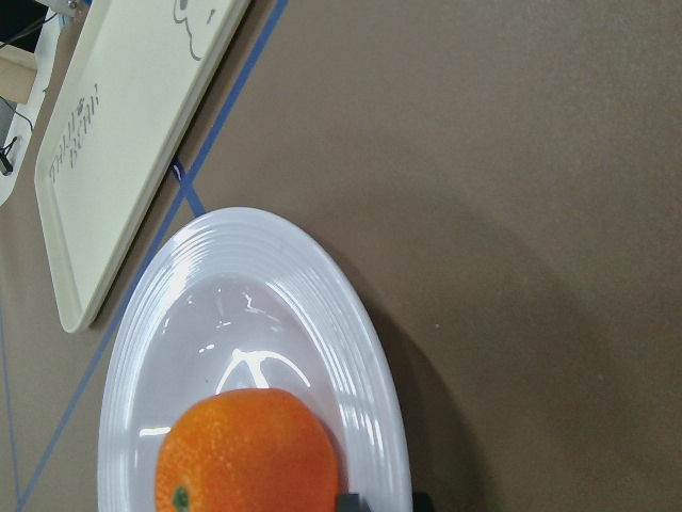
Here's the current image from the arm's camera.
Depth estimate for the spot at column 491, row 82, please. It's about 0.174 metres away.
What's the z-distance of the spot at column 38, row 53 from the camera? I'd say 1.138 metres.
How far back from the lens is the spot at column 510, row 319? Approximately 0.158 metres.
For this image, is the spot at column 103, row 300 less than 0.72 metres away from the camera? Yes
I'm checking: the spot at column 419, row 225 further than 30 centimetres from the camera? No
